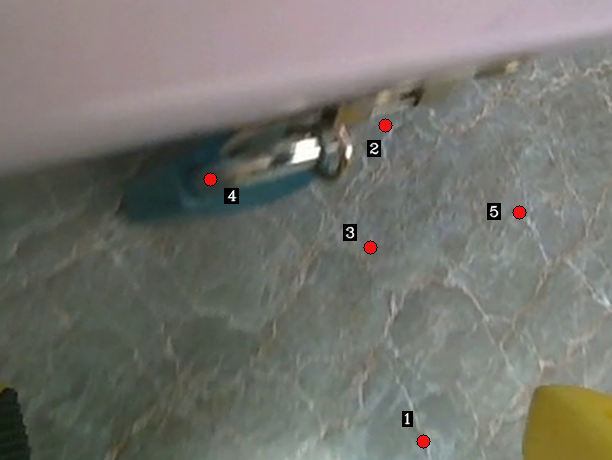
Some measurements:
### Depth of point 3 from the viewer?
5.3 in.

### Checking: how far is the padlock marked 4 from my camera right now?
3.3 in.

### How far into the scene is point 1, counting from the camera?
5.6 in.

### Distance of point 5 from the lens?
6.2 in.

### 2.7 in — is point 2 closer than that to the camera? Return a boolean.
False

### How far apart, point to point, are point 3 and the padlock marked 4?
2.3 in.

